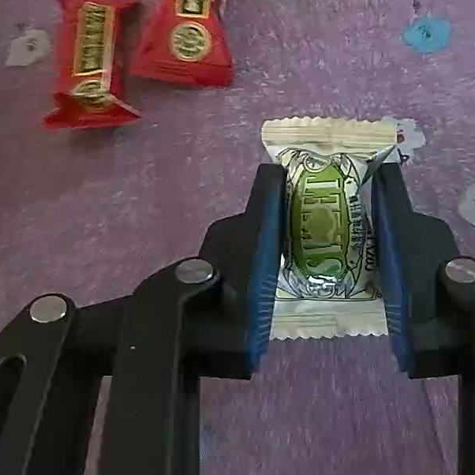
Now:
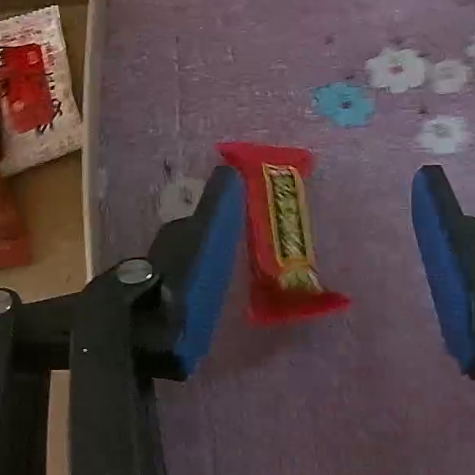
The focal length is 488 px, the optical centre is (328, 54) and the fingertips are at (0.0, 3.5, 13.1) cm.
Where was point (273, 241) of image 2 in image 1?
[74, 60]
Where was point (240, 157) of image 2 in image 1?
[70, 0]
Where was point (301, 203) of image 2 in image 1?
[106, 30]
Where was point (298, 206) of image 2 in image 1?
[103, 32]
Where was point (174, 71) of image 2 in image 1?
out of view
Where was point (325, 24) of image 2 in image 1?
out of view
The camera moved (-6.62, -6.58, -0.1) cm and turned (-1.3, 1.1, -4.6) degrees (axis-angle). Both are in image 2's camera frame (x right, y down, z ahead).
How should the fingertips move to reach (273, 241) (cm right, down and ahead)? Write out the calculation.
In image 1: (74, 60)
Lens distortion: noticeable, but triangulation still works here
With the camera's turn undone = (74, 60) rotated by (1.3, -1.1, 4.6) degrees = (63, 28)
Disparity in y = 28 - 241 = -213 px
Pixels from centre = 28 - 54 = -26 px
Depth = (focal length * move down - pixels from centre * move ahead) / disparity = (488 * (-6.58) - (-26) * (-0.1)) / (-213) = (-3211.04 - 2.6) / (-213) = -3213.64 / (-213) = 15.1 cm
Right of the camera ≈ -1.8 cm
Down from the camera ≈ 6.1 cm
From the fingertips = (right, down, depth) - fingertips = (-1.8, 6.1, 15.1) - (0.0, 3.5, 13.1) = (-1.8, 2.6, 2.0) cm
Would closing now pinch that exact spot? no
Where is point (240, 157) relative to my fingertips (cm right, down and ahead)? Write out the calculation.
In image 1: (70, 0)
Lens distortion: noticeable, but triangulation still works here
With the camera's turn undone = (70, 0) rotated by (1.3, -1.1, 4.6) degrees = (63, -33)
Disparity in y = -33 - 157 = -190 px
Pixels from centre = -33 - 54 = -87 px
Depth = (focal length * move down - pixels from centre * move ahead) / disparity = (488 * (-6.58) - (-87) * (-0.1)) / (-190) = (-3211.04 - 8.7) / (-190) = -3219.74 / (-190) = 16.9 cm
Right of the camera = (x - centre x) * depth / focal length = (240 - 328) * 16.9 / 488 = -3.0 cm
Down from the camera = (y - centre y) * depth / focal length = (157 - 54) * 16.9 / 488 = 3.6 cm
From the fingertips = (right, down, depth) - fingertips = (-3.0, 3.6, 16.9) - (0.0, 3.5, 13.1) = (-3.0, 0.1, 3.8) cm
Would closing now pinch that exact spot? no
